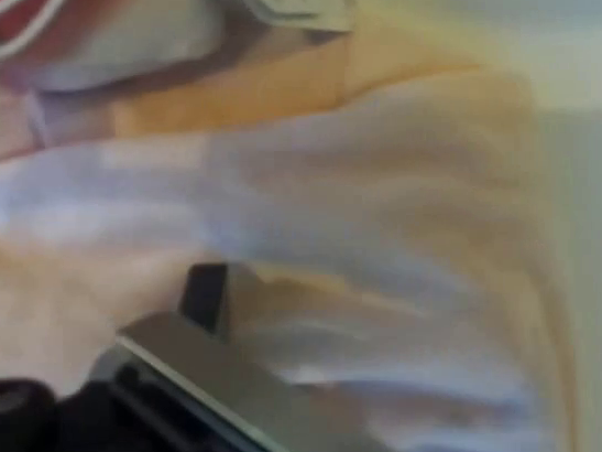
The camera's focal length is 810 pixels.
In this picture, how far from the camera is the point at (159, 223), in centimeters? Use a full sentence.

Relative to the camera, the point at (159, 223) sits at a depth of 18.1 centimeters.

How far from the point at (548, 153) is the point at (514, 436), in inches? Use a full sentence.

Between the point at (514, 436) and the point at (548, 153), the distance is 2.9 inches.

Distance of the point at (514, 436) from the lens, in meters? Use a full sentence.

In this image, the depth of the point at (514, 436) is roughly 0.201 meters.

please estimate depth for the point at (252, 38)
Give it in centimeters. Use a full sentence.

The distance between the lens and the point at (252, 38) is 18.7 centimeters.

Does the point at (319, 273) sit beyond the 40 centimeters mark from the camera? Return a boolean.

False

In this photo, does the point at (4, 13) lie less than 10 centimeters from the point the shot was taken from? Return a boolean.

False

